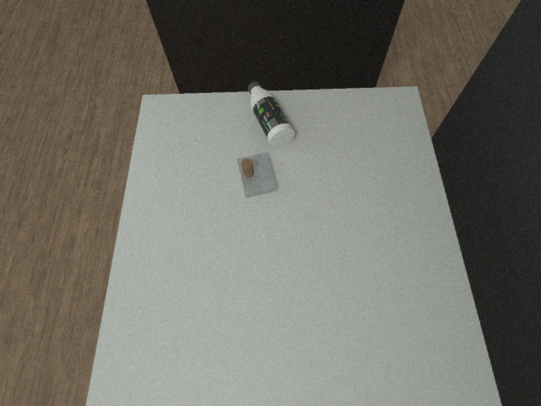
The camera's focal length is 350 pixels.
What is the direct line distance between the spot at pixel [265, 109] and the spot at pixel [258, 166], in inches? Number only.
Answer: 4.9
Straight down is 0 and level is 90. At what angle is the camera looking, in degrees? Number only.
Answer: 26
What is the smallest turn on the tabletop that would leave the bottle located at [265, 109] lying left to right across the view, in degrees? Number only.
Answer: 66
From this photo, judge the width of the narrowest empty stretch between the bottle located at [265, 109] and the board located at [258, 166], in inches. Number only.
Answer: 0.7
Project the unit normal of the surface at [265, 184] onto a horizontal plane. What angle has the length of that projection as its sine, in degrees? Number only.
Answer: 1
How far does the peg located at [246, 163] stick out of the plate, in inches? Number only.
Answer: 1.5
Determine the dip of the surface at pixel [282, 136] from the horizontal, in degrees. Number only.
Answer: 90
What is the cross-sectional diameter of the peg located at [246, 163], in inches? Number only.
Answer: 0.9
